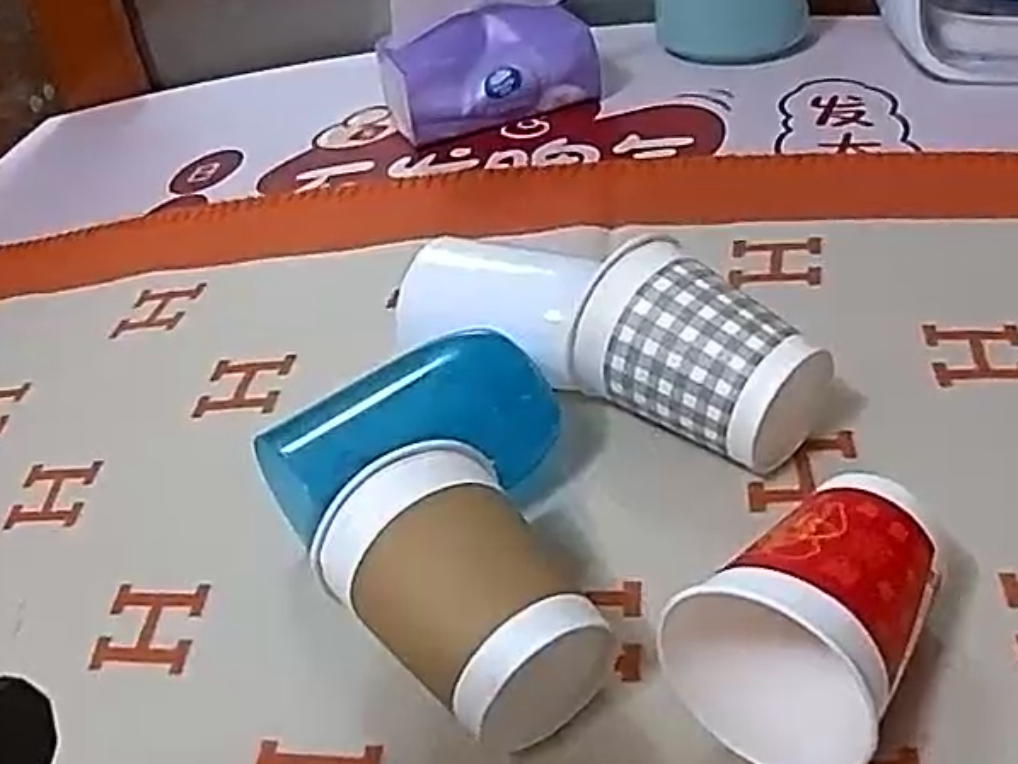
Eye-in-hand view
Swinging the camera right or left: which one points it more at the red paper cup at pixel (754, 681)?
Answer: right
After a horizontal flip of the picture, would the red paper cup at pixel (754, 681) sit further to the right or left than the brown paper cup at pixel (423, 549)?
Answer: left
